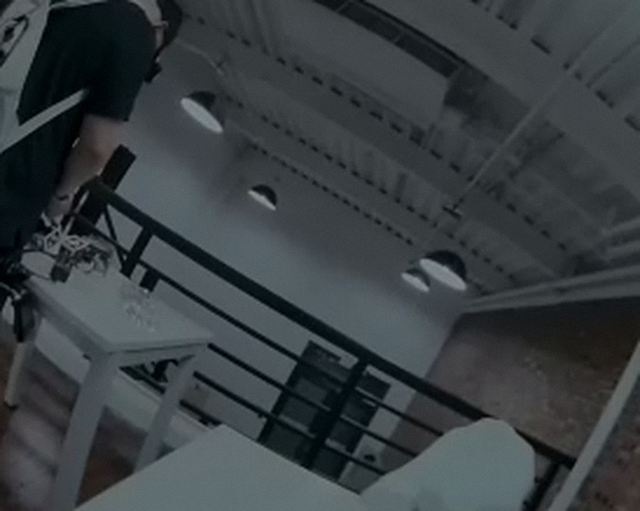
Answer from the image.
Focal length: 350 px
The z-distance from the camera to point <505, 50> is 1.72 metres.
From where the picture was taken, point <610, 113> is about 1.58 metres away.
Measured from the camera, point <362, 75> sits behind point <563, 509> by 1.37 metres.
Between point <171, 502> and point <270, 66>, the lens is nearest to point <171, 502>.
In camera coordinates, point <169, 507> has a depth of 0.38 metres.
